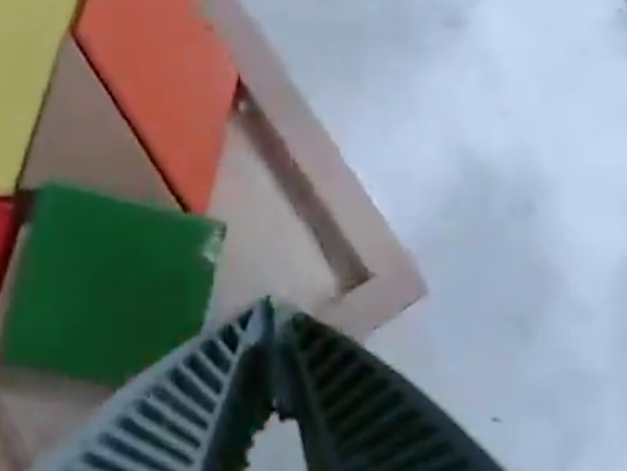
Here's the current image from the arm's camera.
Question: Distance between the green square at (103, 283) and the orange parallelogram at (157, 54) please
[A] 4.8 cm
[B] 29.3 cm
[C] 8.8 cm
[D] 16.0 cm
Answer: A

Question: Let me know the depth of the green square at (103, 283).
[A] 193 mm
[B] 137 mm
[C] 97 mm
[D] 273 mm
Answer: B

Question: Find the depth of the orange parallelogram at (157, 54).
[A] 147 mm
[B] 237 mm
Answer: A

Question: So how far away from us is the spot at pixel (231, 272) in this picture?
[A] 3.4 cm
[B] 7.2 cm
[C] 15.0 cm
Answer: C

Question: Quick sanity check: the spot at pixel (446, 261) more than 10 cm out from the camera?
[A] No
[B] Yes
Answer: B

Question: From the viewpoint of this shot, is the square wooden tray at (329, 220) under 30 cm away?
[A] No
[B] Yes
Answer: B

